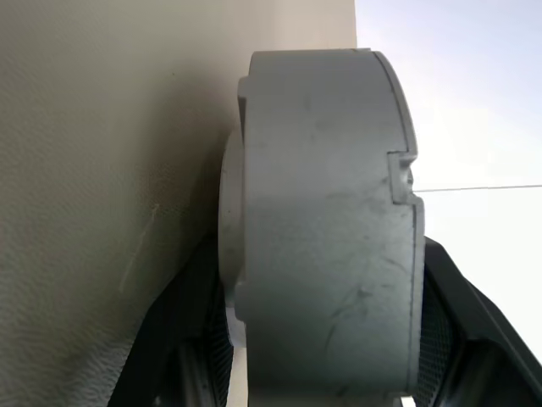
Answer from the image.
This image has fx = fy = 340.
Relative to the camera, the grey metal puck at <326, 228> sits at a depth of 2.3 in.
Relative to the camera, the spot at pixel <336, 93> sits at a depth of 2.6 in.
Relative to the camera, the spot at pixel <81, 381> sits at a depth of 2.7 in.
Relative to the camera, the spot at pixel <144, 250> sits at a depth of 3.3 in.
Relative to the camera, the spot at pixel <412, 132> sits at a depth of 2.5 in.
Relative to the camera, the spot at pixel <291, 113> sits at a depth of 2.5 in.
